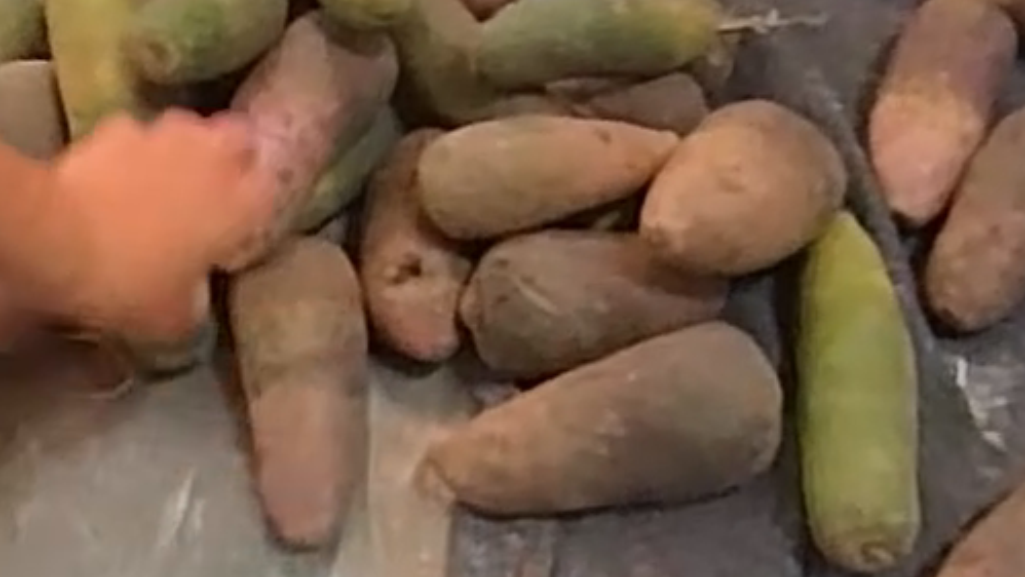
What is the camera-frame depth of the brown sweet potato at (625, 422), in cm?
69.6
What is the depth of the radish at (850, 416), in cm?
71.2
